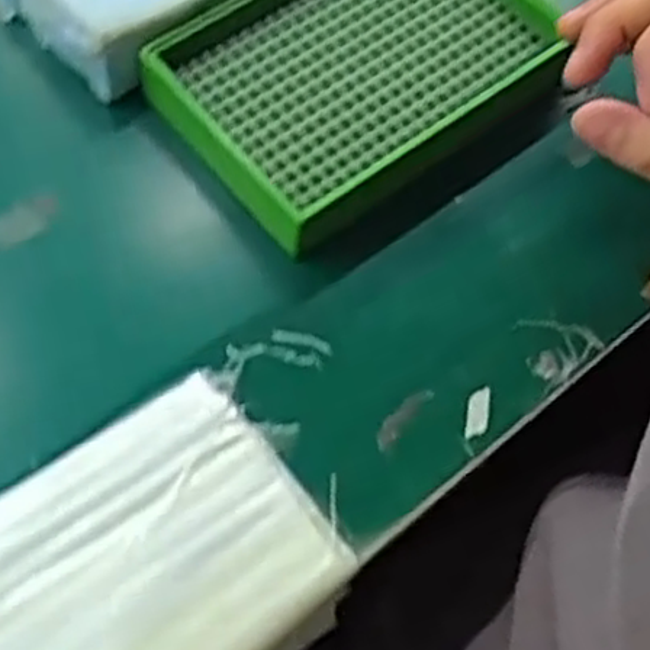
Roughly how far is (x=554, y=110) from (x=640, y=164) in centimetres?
7.0

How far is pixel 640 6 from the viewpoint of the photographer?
1.114ft

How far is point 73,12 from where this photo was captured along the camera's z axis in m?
0.357

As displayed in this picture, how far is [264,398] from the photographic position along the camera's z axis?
33.1 centimetres

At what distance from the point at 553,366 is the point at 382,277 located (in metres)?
0.064

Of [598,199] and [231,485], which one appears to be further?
[598,199]

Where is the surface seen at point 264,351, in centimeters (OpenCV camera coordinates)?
(-2.0, 0.9, 33.8)

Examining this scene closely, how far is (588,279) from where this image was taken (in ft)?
1.197

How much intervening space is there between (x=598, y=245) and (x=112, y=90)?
18.2 cm

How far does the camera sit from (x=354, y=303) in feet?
1.149

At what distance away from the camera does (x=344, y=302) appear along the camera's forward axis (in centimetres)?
35.0

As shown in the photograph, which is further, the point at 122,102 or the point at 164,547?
the point at 122,102

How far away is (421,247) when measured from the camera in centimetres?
36.5

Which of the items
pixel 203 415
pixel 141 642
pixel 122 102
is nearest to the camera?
pixel 141 642

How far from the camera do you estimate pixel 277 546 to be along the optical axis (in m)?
0.310

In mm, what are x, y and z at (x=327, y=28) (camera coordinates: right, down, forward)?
(1, -111, 386)

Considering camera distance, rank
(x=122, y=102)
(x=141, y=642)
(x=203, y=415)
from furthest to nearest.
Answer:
1. (x=122, y=102)
2. (x=203, y=415)
3. (x=141, y=642)

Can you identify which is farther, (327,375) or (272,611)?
(327,375)

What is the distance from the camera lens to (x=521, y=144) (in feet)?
1.268

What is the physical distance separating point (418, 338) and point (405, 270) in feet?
0.087

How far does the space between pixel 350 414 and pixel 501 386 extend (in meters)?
0.051

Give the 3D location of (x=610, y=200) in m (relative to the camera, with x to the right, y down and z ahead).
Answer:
(0.103, -0.045, 0.383)

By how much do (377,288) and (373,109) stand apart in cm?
6.6
